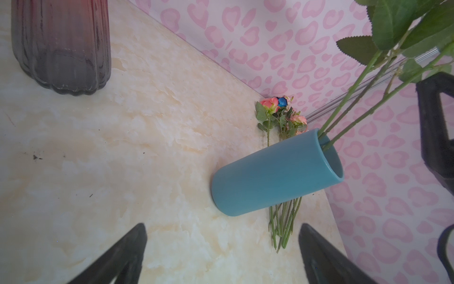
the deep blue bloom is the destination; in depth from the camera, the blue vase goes farther
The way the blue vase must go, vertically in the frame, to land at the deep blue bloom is up.
